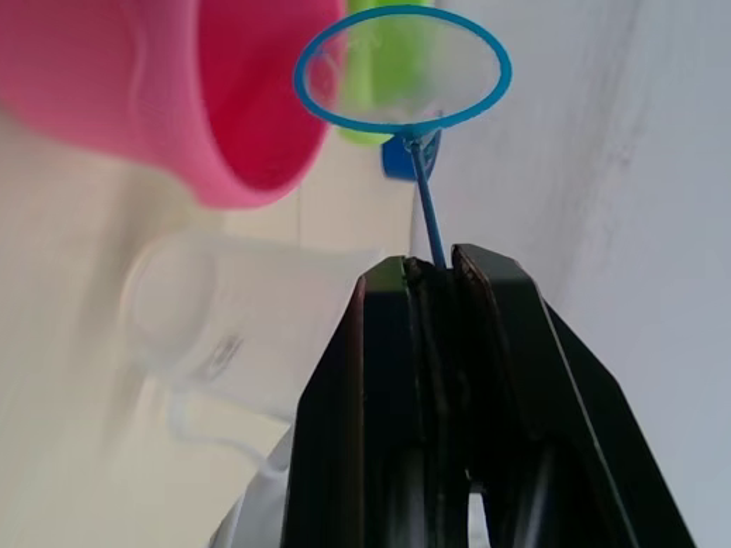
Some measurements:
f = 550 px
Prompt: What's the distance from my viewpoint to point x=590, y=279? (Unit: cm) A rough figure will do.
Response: I'd say 79 cm.

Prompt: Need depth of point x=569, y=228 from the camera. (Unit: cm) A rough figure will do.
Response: 78 cm, roughly.

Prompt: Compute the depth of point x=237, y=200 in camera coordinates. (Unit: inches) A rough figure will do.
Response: Approximately 8 in.

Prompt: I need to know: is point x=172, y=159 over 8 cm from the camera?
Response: Yes

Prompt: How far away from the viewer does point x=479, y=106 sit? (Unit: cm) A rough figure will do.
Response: Its depth is about 18 cm.

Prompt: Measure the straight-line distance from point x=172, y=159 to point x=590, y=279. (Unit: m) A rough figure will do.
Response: approx 0.73 m

